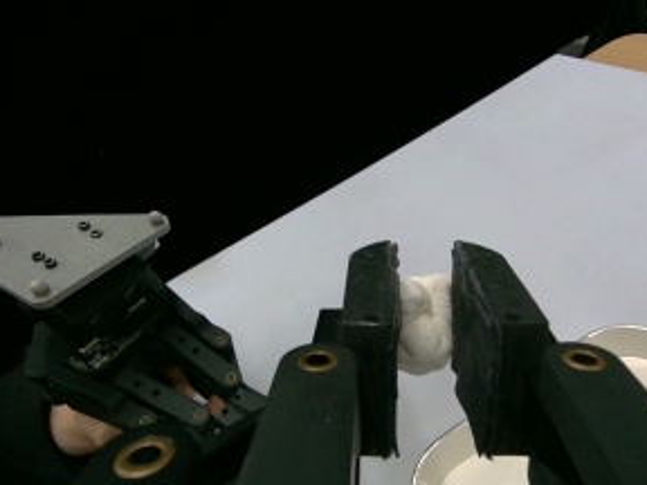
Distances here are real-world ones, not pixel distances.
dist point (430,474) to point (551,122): 13.5 in
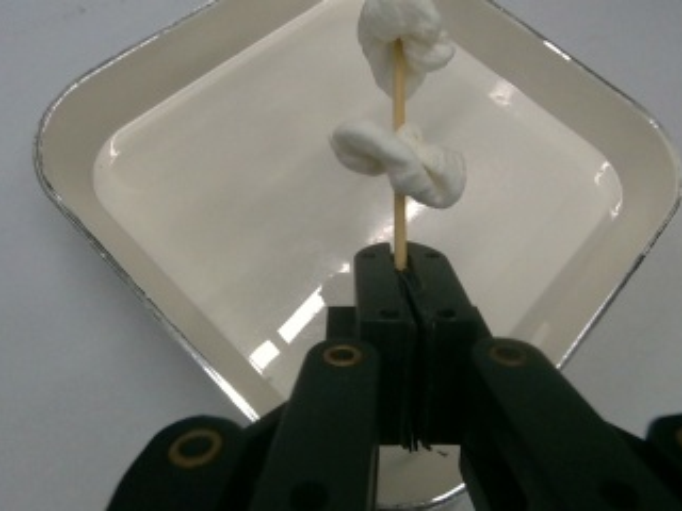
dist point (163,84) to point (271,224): 2.4 in
